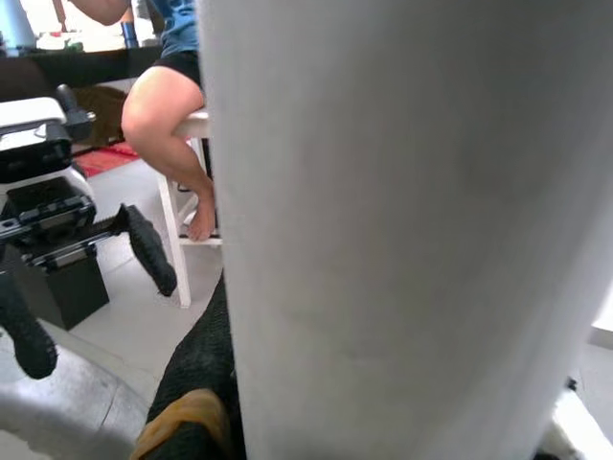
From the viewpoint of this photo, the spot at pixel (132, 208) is 28.7 cm away.
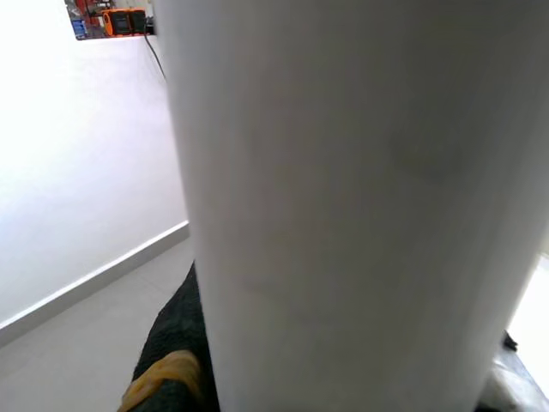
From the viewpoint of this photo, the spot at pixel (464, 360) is 5.7 cm away.
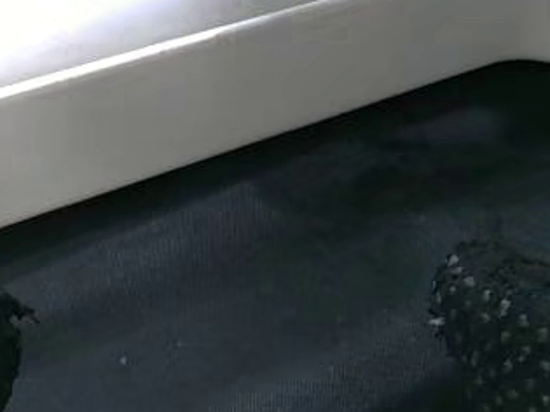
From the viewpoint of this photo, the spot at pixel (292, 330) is 16.0 cm away.
